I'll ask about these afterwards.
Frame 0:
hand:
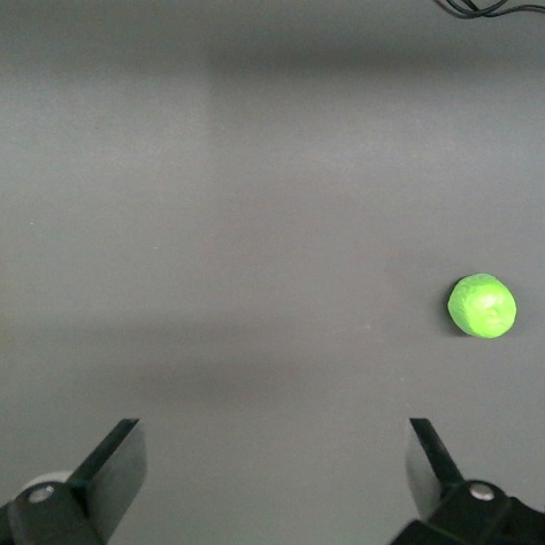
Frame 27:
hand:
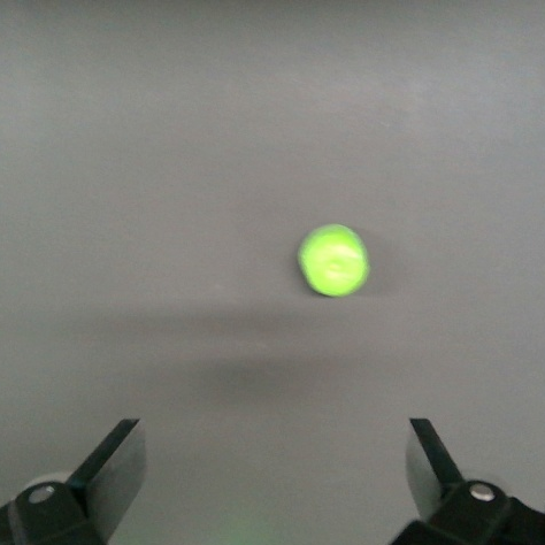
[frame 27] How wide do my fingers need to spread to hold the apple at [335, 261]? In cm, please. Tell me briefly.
Roughly 7.1 cm.
